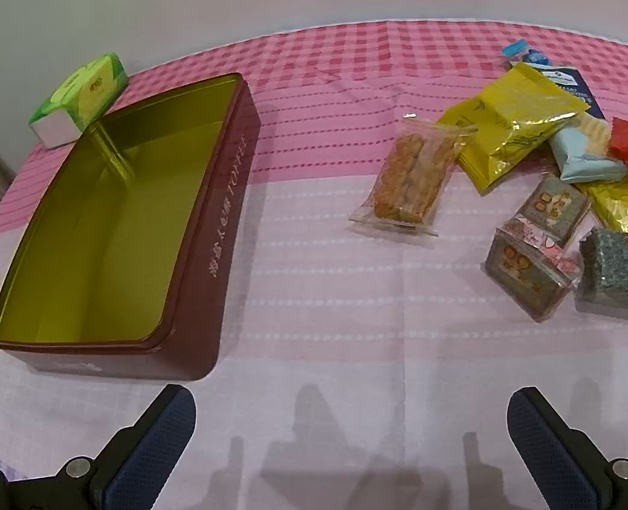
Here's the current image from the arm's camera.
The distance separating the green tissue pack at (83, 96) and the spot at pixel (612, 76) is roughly 64.6 centimeters.
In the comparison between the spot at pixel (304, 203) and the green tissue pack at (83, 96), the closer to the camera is the spot at pixel (304, 203).
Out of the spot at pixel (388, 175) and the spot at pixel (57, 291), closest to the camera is the spot at pixel (388, 175).
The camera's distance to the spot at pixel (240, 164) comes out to 25.8 centimeters.
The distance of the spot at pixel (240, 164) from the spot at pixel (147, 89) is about 30.7 centimeters.
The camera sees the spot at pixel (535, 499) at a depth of 11.7 centimeters.
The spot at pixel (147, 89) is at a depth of 44.2 centimeters.
